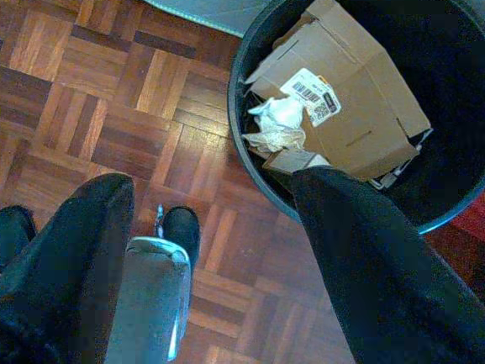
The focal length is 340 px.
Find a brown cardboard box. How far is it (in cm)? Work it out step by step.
Pixel: (361, 120)
Edges: (306, 137), (388, 55)
Size in pixels = sqrt((388 - 306)**2 + (137 - 55)**2) = 116 px
Physical size ~ 14.8 cm
Depth = focal length * physical size / size in pixels = 340 * 14.8 / 116 = 43.4 cm
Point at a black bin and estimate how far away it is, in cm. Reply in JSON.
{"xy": [431, 35], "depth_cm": 39.7}
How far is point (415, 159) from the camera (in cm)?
44.7
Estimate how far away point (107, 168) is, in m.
0.659
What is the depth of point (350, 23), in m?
0.404
